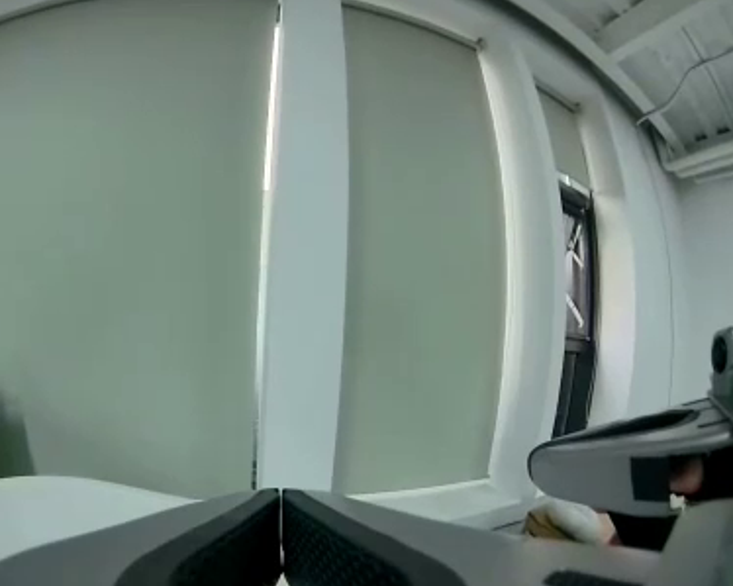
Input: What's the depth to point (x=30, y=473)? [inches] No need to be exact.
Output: 18 in
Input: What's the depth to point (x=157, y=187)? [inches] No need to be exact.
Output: 31 in
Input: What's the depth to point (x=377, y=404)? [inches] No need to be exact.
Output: 39 in
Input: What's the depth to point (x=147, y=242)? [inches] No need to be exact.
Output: 30 in
